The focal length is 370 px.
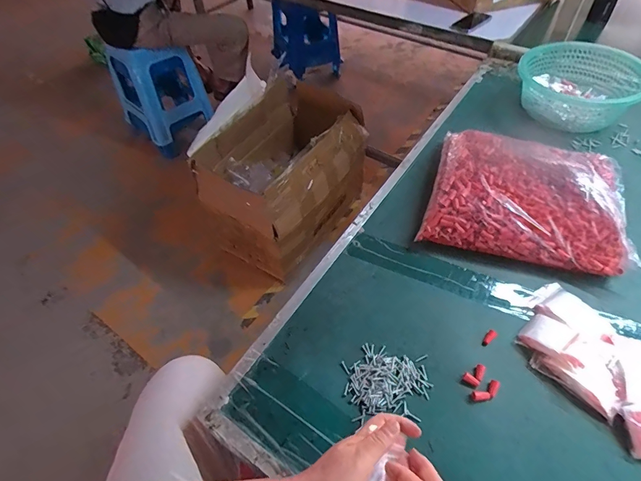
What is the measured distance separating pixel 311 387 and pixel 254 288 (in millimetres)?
1028

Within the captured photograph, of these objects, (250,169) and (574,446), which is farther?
(250,169)

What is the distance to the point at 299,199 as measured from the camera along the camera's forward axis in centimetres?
127.0

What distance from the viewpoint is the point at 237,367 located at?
0.55 metres

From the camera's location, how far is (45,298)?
1.53 meters

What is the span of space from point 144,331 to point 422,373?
1249mm

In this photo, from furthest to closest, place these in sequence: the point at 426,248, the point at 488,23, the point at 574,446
the point at 488,23 → the point at 426,248 → the point at 574,446

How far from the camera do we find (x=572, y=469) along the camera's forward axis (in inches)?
17.50

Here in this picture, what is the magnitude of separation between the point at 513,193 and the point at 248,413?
60.5cm

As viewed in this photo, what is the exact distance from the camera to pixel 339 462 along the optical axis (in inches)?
13.43

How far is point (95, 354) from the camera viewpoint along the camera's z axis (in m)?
1.39

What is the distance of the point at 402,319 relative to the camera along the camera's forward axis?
0.58m

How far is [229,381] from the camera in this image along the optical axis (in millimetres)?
538

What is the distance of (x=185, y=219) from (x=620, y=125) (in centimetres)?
152.7

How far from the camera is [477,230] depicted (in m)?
0.63

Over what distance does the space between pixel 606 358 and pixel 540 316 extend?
3.75 inches

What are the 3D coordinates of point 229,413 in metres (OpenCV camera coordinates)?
(-0.125, 0.238, 0.516)

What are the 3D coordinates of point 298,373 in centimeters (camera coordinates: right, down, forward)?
(-3.0, 18.9, 53.0)

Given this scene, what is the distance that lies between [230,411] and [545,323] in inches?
18.77

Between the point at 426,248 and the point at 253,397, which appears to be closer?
the point at 253,397

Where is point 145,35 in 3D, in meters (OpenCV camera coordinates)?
(-0.775, -0.911, 1.681)

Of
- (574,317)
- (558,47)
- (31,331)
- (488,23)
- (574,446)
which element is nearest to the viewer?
(574,446)
